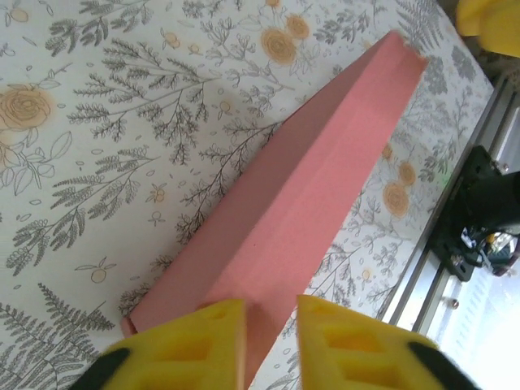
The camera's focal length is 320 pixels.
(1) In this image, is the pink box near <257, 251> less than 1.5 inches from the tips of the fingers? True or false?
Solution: true
